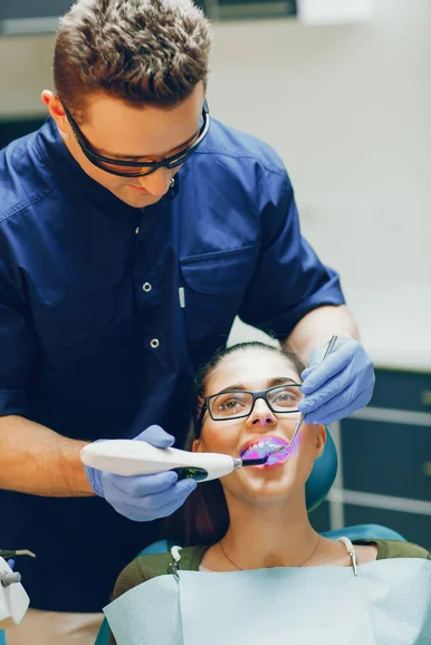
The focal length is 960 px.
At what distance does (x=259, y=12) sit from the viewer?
315 centimetres

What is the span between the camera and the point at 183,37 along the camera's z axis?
152cm

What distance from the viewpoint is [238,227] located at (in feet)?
6.33

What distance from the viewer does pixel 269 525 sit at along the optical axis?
1.82 meters

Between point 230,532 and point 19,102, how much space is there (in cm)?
223

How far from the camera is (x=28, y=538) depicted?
1.98 metres

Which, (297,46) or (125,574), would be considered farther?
(297,46)

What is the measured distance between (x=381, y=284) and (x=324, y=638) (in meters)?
2.10

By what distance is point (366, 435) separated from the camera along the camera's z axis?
3188 mm

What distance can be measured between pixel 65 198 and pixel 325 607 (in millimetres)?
892

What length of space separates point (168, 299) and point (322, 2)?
1.79 m

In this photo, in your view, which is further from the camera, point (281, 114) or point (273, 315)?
point (281, 114)

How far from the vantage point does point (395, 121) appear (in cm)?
346

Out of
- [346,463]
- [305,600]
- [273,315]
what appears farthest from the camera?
[346,463]

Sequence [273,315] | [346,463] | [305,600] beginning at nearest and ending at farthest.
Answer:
[305,600] < [273,315] < [346,463]

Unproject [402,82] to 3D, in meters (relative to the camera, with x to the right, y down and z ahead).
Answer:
(0.66, -0.85, 3.41)

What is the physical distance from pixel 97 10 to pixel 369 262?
88.1 inches

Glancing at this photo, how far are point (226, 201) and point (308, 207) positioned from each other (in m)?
1.78

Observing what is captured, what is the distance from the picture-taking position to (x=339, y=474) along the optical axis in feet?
10.7

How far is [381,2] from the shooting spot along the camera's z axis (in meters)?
3.37

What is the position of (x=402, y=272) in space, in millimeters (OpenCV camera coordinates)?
(698, -185, 3590)

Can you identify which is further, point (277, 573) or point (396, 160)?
point (396, 160)

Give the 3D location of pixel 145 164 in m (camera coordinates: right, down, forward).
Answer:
(-0.11, -0.25, 1.55)
